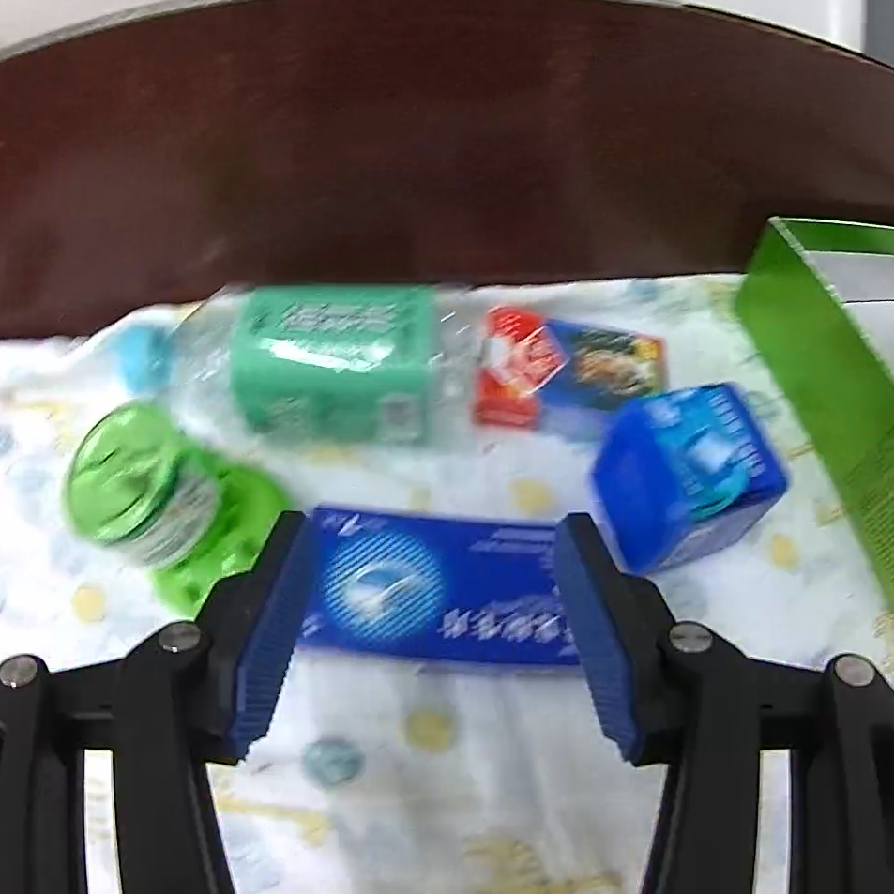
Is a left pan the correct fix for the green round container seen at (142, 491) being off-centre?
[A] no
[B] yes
[B] yes
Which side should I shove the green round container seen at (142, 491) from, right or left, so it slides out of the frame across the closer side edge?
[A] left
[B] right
[B] right
